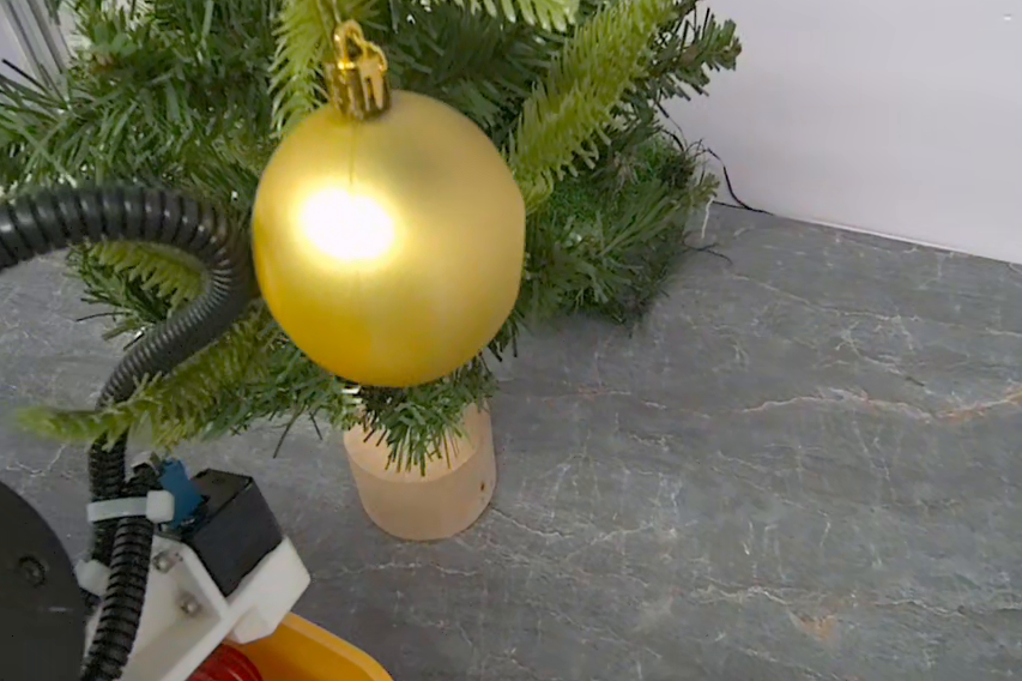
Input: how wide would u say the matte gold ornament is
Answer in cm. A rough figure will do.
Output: Somewhere near 5 centimeters.
